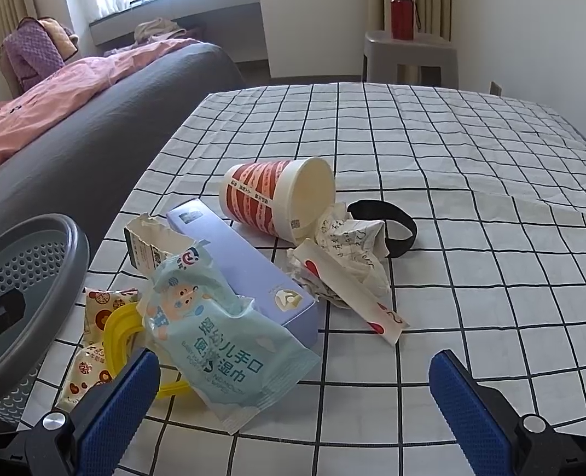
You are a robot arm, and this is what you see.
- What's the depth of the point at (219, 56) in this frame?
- Approx. 106.0 centimeters.
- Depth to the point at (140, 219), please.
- Approx. 24.2 centimeters.
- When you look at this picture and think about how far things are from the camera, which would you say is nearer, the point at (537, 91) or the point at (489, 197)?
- The point at (489, 197).
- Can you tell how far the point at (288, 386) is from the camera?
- Approx. 15.6 centimeters.
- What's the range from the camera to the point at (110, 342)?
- Approx. 18.5 centimeters.
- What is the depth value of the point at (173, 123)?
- Approx. 83.2 centimeters.
